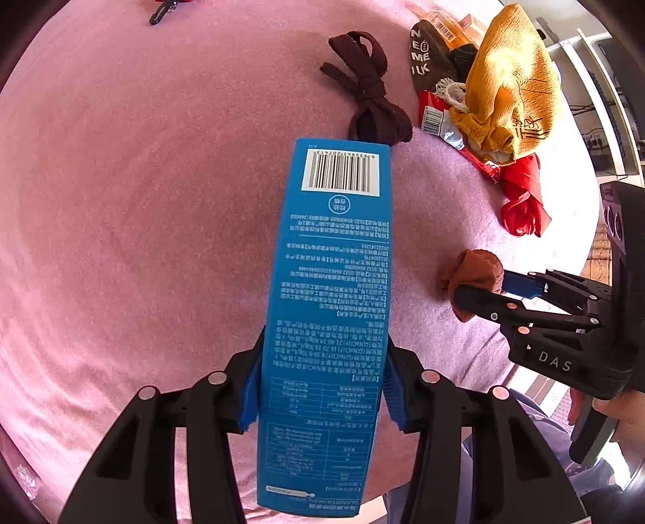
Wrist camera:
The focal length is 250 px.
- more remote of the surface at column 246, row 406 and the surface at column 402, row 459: the surface at column 402, row 459
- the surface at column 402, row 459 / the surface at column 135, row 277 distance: 29.0 cm
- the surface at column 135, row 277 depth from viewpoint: 13.0 cm
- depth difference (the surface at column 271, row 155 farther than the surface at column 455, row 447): 10.1 cm
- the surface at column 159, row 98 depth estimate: 11.7 cm
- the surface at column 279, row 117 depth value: 14.3 cm
